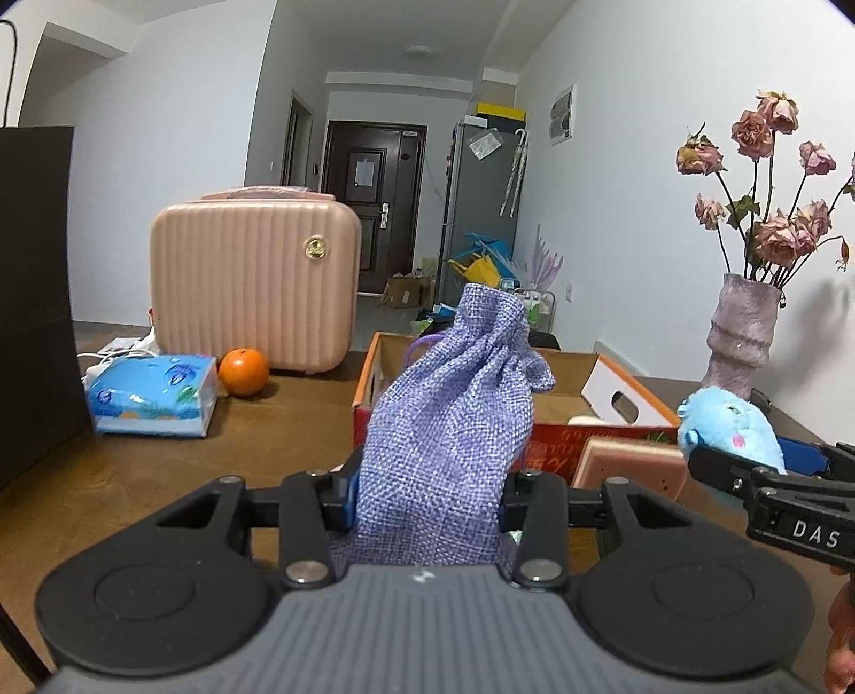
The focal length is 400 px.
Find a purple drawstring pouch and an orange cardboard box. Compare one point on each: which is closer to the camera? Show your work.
Purple drawstring pouch: at (449, 430), depth ~ 12.1 cm
Orange cardboard box: at (592, 386), depth ~ 54.7 cm
Comparison: 12.1 < 54.7
Closer to the camera: purple drawstring pouch
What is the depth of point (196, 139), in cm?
217.3
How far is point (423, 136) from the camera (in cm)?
425.3
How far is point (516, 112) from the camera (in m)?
2.77
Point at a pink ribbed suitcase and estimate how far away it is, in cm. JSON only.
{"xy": [265, 275], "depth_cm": 48.1}
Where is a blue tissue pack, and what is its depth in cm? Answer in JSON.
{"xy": [167, 394], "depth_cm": 34.0}
